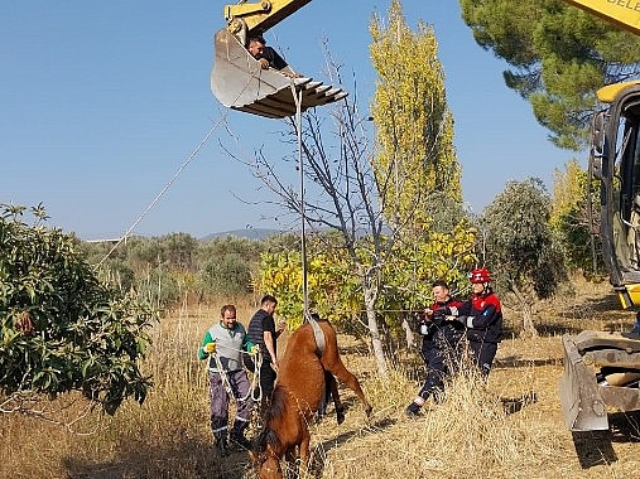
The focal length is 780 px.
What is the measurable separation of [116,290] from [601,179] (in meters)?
3.73

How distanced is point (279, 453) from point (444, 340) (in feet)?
9.23

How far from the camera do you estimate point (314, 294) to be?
441 inches

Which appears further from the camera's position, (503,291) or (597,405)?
(503,291)

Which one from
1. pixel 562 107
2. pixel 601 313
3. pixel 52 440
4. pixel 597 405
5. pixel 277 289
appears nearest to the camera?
pixel 597 405

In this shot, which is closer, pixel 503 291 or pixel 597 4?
pixel 597 4

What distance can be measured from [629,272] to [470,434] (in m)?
1.89

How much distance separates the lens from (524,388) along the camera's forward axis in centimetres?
948

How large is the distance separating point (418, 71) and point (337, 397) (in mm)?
22082

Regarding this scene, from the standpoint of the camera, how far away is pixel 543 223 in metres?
15.4

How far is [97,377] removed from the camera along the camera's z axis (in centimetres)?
488

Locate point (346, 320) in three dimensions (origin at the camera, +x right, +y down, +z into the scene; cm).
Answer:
(41, 126, 1203)

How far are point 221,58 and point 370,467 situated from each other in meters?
3.58

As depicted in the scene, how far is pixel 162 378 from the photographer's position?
9.20m

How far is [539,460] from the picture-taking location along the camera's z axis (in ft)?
21.0

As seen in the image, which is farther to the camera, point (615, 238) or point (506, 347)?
point (506, 347)

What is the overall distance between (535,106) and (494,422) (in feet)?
31.6

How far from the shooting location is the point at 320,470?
6326 millimetres

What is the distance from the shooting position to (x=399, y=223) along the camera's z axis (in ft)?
31.6

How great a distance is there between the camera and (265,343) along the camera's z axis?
8.47m

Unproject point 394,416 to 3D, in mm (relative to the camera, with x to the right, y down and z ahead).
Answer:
(808, 1926, 8450)

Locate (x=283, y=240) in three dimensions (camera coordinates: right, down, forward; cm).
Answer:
(-59, 1, 1251)

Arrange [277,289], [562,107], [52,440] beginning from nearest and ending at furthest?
[52,440]
[277,289]
[562,107]
